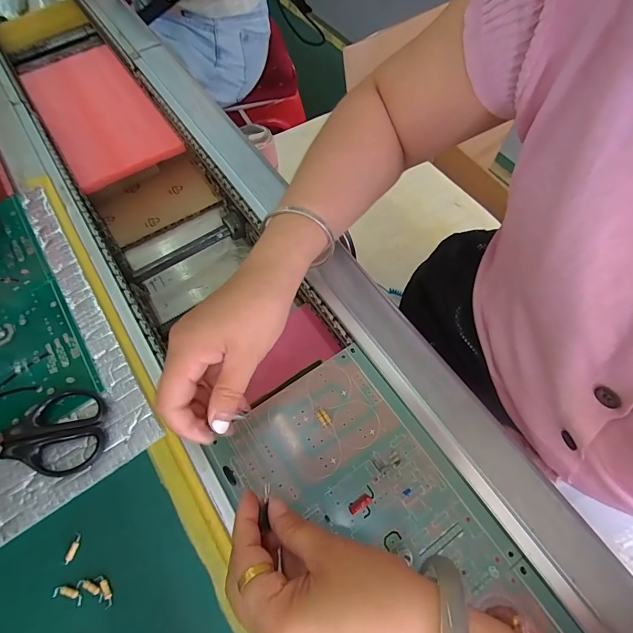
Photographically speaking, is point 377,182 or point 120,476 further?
point 377,182

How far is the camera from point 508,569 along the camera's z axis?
251 mm

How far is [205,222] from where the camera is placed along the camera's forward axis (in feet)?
1.714

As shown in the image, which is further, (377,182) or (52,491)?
(377,182)

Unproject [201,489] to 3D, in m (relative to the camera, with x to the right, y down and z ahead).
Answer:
(-0.081, 0.123, 0.267)

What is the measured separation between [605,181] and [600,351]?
99 mm

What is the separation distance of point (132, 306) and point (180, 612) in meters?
0.238

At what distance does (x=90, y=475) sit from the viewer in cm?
26.6

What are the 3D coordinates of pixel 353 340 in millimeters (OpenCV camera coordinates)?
(32, 21, 328)

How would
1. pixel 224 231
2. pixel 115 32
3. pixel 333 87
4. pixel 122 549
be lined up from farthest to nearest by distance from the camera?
1. pixel 333 87
2. pixel 115 32
3. pixel 224 231
4. pixel 122 549

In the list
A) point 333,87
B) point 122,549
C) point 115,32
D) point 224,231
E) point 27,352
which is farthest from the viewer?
point 333,87

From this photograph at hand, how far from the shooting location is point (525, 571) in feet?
0.819

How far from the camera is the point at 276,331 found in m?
0.248

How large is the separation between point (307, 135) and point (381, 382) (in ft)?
1.997

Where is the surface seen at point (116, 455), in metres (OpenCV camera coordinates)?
(-0.143, 0.099, 0.270)

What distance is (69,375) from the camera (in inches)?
11.66

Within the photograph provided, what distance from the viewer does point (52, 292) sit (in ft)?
1.078

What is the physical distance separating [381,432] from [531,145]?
22.2 centimetres

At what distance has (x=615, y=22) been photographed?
0.584ft

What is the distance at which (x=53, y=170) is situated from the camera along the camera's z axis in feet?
1.362

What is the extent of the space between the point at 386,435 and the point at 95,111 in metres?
0.574

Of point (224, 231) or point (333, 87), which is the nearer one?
point (224, 231)

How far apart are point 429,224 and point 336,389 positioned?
433 mm
